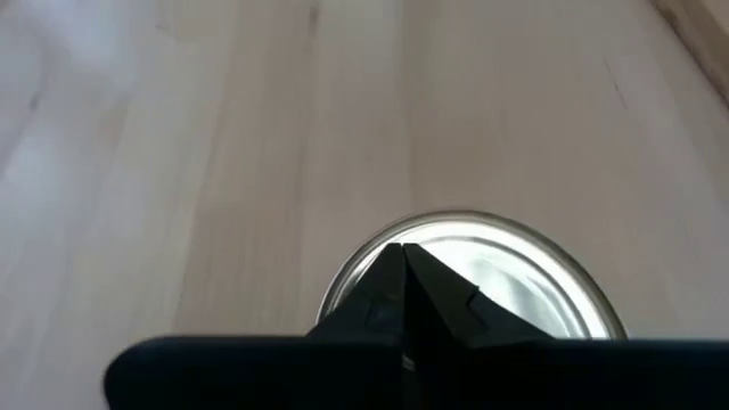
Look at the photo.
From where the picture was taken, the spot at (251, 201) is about 0.164 m away.
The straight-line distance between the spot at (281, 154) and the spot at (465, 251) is 0.094 m.
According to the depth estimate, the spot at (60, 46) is 0.204 m from the camera.
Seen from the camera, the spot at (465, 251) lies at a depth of 0.152 m.
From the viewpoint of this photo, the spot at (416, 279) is 0.084 m away.
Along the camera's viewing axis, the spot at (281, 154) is 0.175 m out.
